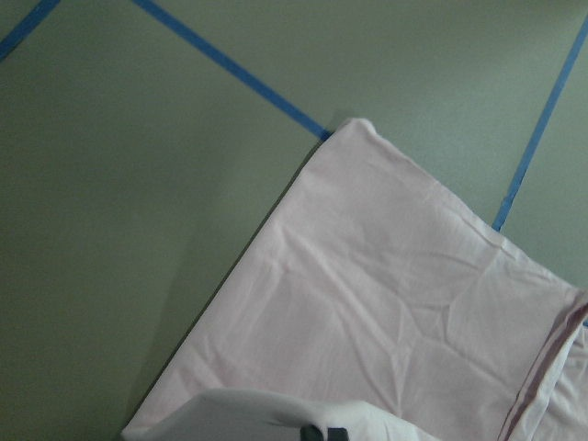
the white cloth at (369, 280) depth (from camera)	0.343 m
